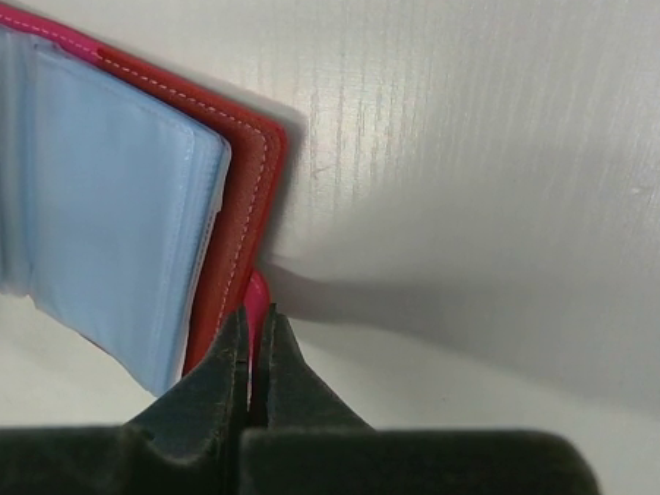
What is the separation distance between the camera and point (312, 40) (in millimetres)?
127

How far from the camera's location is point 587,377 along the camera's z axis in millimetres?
138

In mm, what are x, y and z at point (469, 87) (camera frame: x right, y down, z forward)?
(28, -33, 119)

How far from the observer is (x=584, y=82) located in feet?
0.365

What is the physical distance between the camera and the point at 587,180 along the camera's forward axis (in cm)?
11.9

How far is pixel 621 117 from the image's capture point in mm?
112

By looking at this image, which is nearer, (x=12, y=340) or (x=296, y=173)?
(x=296, y=173)

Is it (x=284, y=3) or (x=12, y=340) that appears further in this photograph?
(x=12, y=340)

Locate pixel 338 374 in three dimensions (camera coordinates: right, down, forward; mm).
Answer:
(2, 37, 167)

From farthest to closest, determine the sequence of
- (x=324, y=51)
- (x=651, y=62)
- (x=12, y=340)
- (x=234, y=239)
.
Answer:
(x=12, y=340) > (x=234, y=239) > (x=324, y=51) > (x=651, y=62)

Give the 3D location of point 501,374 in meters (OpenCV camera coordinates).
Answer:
(0.042, 0.032, 0.146)

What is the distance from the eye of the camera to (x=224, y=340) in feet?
0.396

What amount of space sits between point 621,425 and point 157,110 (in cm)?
13.4

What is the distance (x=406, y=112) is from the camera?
0.414 feet

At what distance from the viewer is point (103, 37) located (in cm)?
14.6

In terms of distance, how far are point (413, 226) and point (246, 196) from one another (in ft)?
0.137

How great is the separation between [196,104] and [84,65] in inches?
1.33

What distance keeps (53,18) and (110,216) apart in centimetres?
5.5

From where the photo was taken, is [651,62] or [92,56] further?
[92,56]

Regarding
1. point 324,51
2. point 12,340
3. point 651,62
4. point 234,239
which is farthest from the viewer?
point 12,340

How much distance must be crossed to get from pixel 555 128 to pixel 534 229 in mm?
22

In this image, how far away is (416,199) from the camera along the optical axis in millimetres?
134
